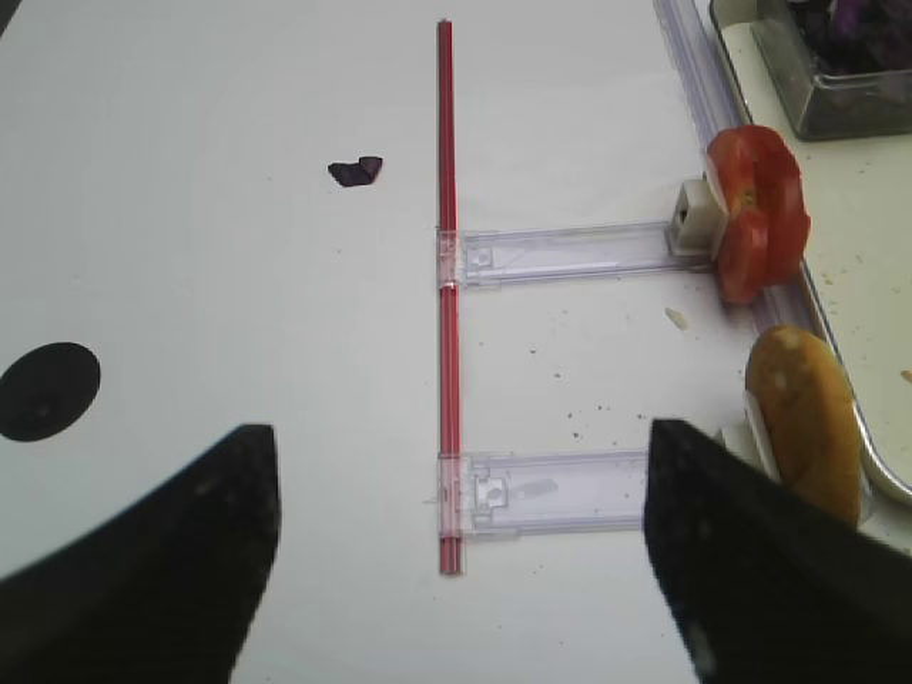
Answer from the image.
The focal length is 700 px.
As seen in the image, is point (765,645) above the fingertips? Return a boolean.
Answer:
false
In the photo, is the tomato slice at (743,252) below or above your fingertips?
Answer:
above
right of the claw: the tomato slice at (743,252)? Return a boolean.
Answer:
true
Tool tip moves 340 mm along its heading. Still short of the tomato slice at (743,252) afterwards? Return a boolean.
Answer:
false
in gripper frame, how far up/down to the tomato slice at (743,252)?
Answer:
28 mm down
